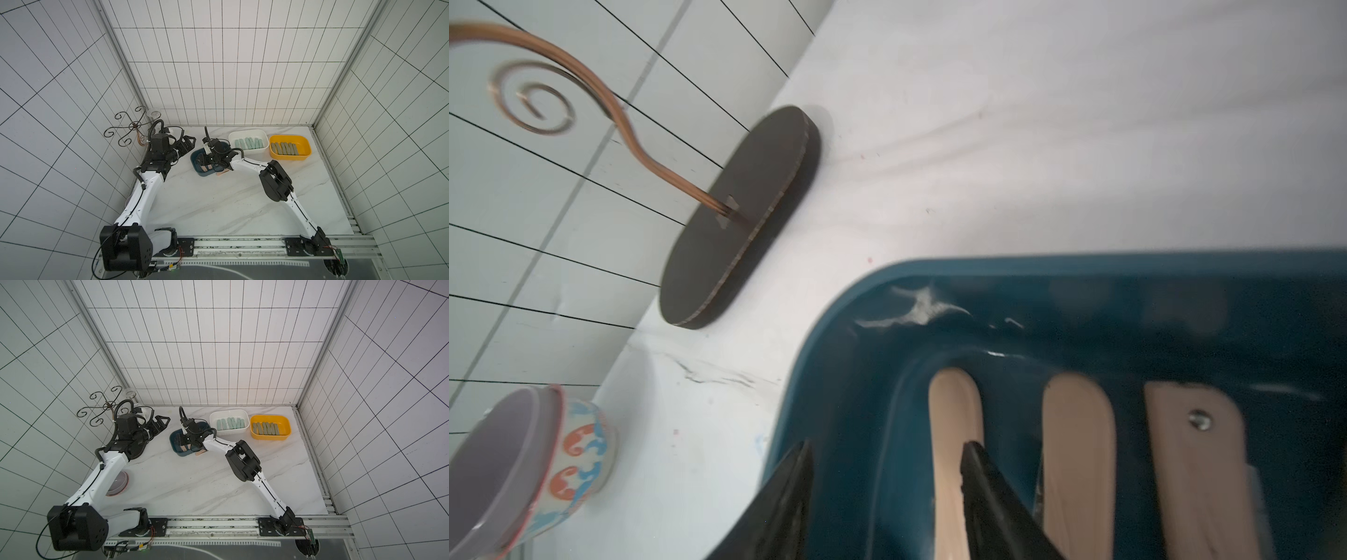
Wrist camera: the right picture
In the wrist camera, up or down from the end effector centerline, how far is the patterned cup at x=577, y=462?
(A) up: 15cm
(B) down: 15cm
B
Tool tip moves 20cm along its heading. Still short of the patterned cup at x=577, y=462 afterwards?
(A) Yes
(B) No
B
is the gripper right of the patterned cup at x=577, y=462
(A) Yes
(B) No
A
